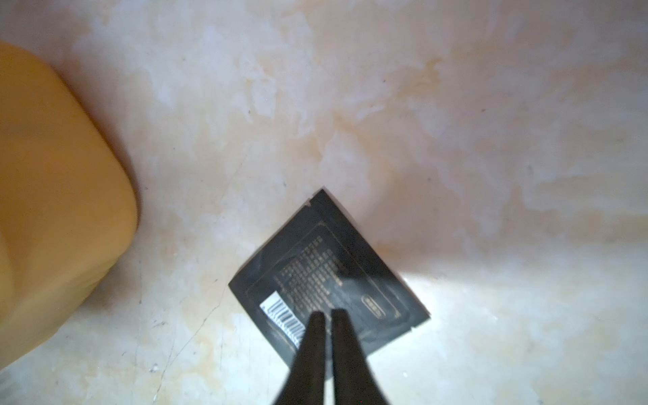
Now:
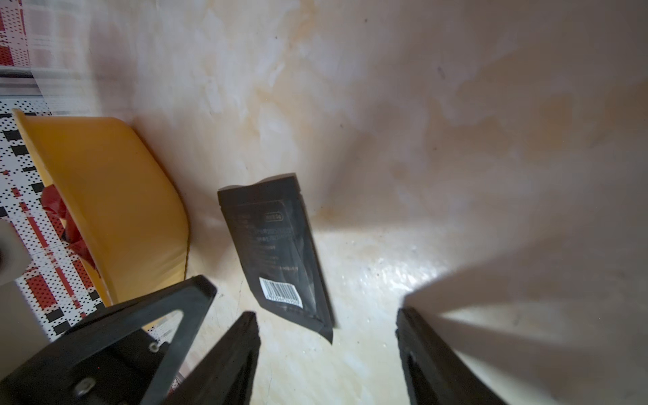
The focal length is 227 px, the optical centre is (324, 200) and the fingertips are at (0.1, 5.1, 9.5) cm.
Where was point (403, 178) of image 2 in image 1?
[474, 235]
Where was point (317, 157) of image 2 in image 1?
[391, 198]
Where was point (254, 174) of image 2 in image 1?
[294, 194]
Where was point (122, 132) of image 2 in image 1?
[48, 74]
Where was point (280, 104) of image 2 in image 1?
[363, 139]
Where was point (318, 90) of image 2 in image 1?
[415, 142]
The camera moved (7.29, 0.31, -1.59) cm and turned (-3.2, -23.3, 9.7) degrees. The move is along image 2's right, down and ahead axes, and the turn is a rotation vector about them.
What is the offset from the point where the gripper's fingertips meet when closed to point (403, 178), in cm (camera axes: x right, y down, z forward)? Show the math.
In image 1: (474, 235)
Lens distortion: small
Corrected for the turn = (474, 235) rotated by (3.2, 23.3, -9.7) degrees = (674, 187)
Parallax in x = 674 - 403 = 271 px
Pixels from centre = 674 - 324 = 350 px
Depth = (focal length × move right - pixels from centre × move ahead) / parallax = (227 × 7.29 - 350 × (-1.59)) / 271 = (1654.83 - (-556.5)) / 271 = 2211.33 / 271 = 8.2 cm
Right of the camera = (x - centre x) × depth / focal length = (403 - 324) × 8.2 / 227 = 2.9 cm
Down from the camera = (y - centre y) × depth / focal length = (178 - 200) × 8.2 / 227 = -0.8 cm
Offset = (right, down, depth) - fingertips = (2.9, -0.8, 8.2) - (0.1, 5.1, 9.5) = (2.8, -5.9, -1.3) cm
If I closed now, would that point be between the fingertips? no
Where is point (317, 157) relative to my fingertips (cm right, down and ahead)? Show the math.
In image 1: (391, 198)
Lens distortion: small
Corrected for the turn = (391, 198) rotated by (3.2, 23.3, -9.7) degrees = (510, 160)
Parallax in x = 510 - 317 = 193 px
Pixels from centre = 510 - 324 = 186 px
Depth = (focal length × move right - pixels from centre × move ahead) / parallax = (227 × 7.29 - 186 × (-1.59)) / 193 = (1654.83 - (-295.74)) / 193 = 1950.57 / 193 = 10.1 cm
Right of the camera = (x - centre x) × depth / focal length = (317 - 324) × 10.1 / 227 = -0.3 cm
Down from the camera = (y - centre y) × depth / focal length = (157 - 200) × 10.1 / 227 = -1.9 cm
Offset = (right, down, depth) - fingertips = (-0.3, -1.9, 10.1) - (0.1, 5.1, 9.5) = (-0.4, -7.0, 0.6) cm
If I closed now, would that point be between the fingertips? no
